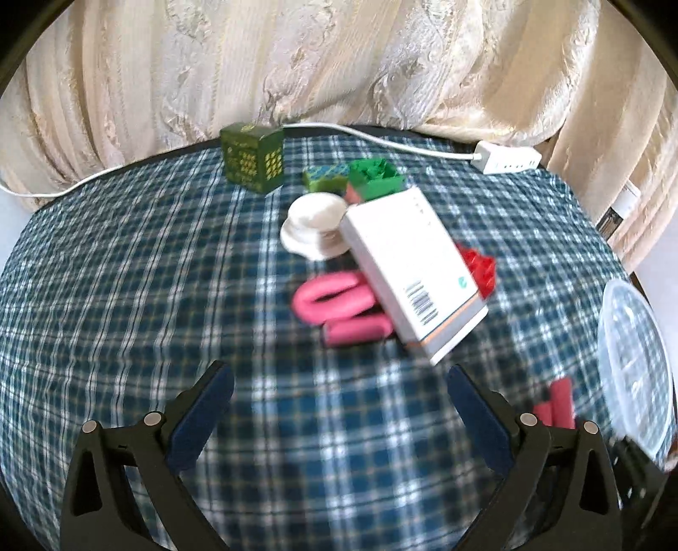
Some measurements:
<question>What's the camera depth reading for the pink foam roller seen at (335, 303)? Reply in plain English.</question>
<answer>Seen from the camera, the pink foam roller seen at (335, 303) lies at a depth of 0.160 m.</answer>
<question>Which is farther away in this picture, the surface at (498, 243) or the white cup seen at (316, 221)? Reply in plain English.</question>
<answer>Checking the surface at (498, 243) against the white cup seen at (316, 221), the farther from the camera turns out to be the surface at (498, 243).</answer>
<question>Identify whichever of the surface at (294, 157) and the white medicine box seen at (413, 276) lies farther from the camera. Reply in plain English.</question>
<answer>Of the surface at (294, 157) and the white medicine box seen at (413, 276), the one with the larger depth is the surface at (294, 157).</answer>
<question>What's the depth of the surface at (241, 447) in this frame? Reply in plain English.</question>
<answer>The depth of the surface at (241, 447) is 0.121 m.</answer>
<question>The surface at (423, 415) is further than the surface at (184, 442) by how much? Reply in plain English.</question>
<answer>The depth gap between the surface at (184, 442) and the farther surface at (423, 415) is 0.079 m.</answer>
